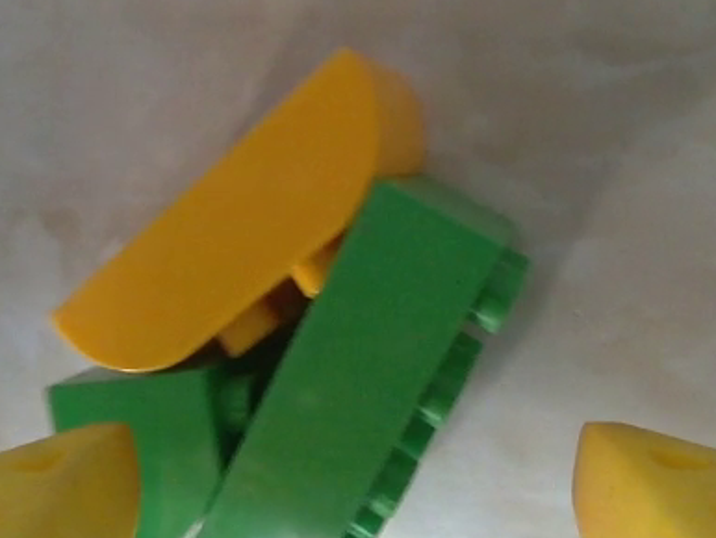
Straight-line distance, gripper fingertips to the orange curved brick at 197,279 (m)?
0.035 m from the fingertips.
Move the end effector until it points at the green brick at 379,360 — how far in each direction, sideways and vertical (m)?
Approximately 0.003 m right and 0.007 m up.
How far in front of the end effector tip, along its axis, is the green brick at 379,360 (m)?
Around 0.010 m to go.
